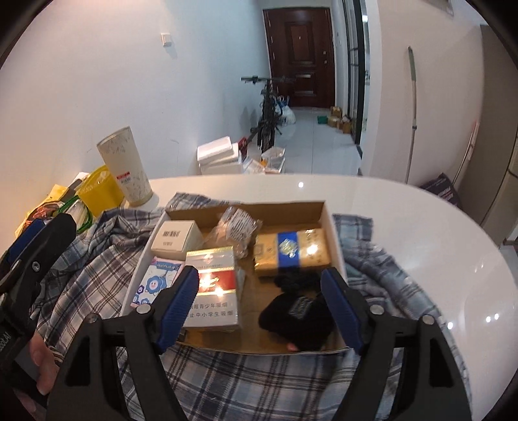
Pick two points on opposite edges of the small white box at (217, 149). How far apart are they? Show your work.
True size ≈ 25.1 cm
Opposite edges: (197, 157), (232, 144)
Size in the image = √((232 − 197)² + (157 − 144)²) = 37 px
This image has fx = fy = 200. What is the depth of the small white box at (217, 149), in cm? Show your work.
Distance from the camera = focal length × true size ÷ size in the image = 200 × 25.1 ÷ 37 = 135.7 cm
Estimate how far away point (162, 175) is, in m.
1.05
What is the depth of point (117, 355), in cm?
15.7
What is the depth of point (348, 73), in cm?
203.3
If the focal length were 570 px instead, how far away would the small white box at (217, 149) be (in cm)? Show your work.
Distance from the camera = focal length × true size ÷ size in the image = 570 × 25.1 ÷ 37 = 386.7 cm
